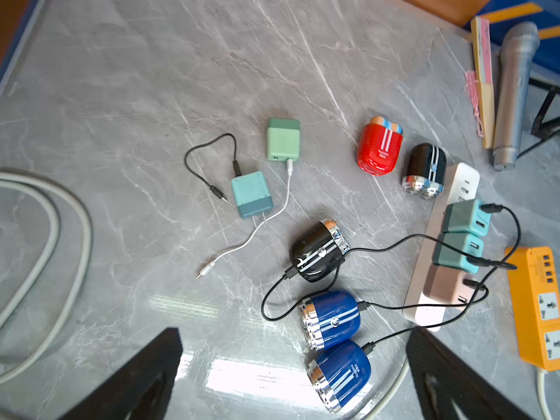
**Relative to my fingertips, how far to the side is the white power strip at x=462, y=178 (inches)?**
Probably 9.5 inches to the right.

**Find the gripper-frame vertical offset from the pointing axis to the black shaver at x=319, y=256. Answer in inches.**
Move the gripper 3.4 inches down.

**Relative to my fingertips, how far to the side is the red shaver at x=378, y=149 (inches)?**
Probably 4.3 inches to the right.

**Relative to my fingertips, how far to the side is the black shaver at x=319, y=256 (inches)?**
Probably 1.1 inches to the right.

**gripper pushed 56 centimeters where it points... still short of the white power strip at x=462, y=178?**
no

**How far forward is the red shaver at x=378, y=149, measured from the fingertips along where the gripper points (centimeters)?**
I'd say 24.6 centimeters.

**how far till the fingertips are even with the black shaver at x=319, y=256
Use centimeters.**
Roughly 16.0 centimeters ahead of the tips.

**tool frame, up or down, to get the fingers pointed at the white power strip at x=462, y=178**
The gripper should go down.

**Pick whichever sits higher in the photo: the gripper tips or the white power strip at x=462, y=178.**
In the photo, the white power strip at x=462, y=178 appears higher than the gripper tips.

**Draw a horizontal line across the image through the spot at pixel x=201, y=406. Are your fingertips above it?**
Yes.

